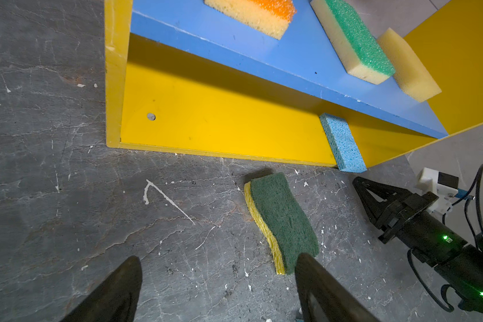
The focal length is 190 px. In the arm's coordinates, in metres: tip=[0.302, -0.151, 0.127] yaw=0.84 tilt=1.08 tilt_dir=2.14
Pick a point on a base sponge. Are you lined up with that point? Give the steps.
Base sponge: at (415, 80)
Spot straight below the gripper: (165, 276)
Gap right in the image ~ 0.284 m
Gap up in the image ~ 0.227 m
Image right, in the arm's axes = (cos(yaw), sin(yaw)) = (cos(0.84), sin(0.84)) = (0.667, 0.745)
Image up, in the arm's axes = (-sin(yaw), cos(yaw)) = (-0.745, 0.667)
Move = gap right * image right + gap up * image up = 0.284 * (0.667, 0.745) + 0.227 * (-0.745, 0.667) = (0.020, 0.363) m
Goal = tip + move = (0.302, -0.151) + (0.020, 0.363) = (0.322, 0.212) m
Distance to move = sqrt(0.020**2 + 0.363**2) = 0.364 m
Lined up (within 0.02 m)? 0.364 >= 0.02, so no
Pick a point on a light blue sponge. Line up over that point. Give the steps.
Light blue sponge: at (344, 147)
Spot straight below the gripper: (165, 276)
Gap right in the image ~ 0.316 m
Gap up in the image ~ 0.214 m
Image right, in the arm's axes = (cos(yaw), sin(yaw)) = (cos(0.84), sin(0.84)) = (0.667, 0.745)
Image up, in the arm's axes = (-sin(yaw), cos(yaw)) = (-0.745, 0.667)
Move = gap right * image right + gap up * image up = 0.316 * (0.667, 0.745) + 0.214 * (-0.745, 0.667) = (0.051, 0.378) m
Goal = tip + move = (0.302, -0.151) + (0.051, 0.378) = (0.353, 0.227) m
Distance to move = sqrt(0.051**2 + 0.378**2) = 0.381 m
Lined up before the move (within 0.02 m)? 0.381 >= 0.02, so no
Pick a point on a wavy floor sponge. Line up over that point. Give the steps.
Wavy floor sponge: at (280, 219)
Spot straight below the gripper: (165, 276)
Gap right in the image ~ 0.131 m
Gap up in the image ~ 0.061 m
Image right, in the arm's axes = (cos(yaw), sin(yaw)) = (cos(0.84), sin(0.84)) = (0.667, 0.745)
Image up, in the arm's axes = (-sin(yaw), cos(yaw)) = (-0.745, 0.667)
Move = gap right * image right + gap up * image up = 0.131 * (0.667, 0.745) + 0.061 * (-0.745, 0.667) = (0.042, 0.138) m
Goal = tip + move = (0.302, -0.151) + (0.042, 0.138) = (0.344, -0.013) m
Distance to move = sqrt(0.042**2 + 0.138**2) = 0.144 m
Lined up before the move (within 0.02 m)? 0.144 >= 0.02, so no
